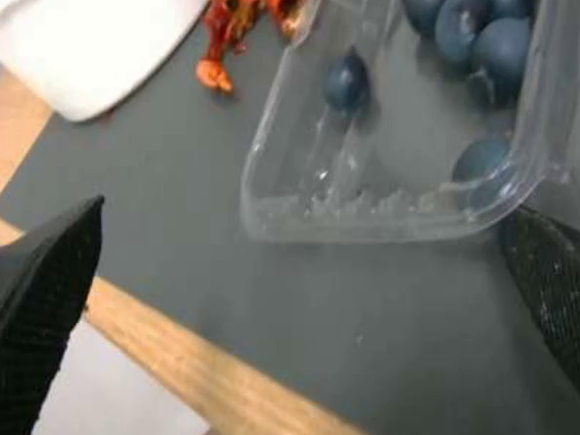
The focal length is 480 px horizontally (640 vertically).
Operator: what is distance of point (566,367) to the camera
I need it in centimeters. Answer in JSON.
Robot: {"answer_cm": 10.1}
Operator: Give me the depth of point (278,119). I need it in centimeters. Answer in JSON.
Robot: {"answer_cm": 21.1}
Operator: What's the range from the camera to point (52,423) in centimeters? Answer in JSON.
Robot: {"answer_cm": 97.6}
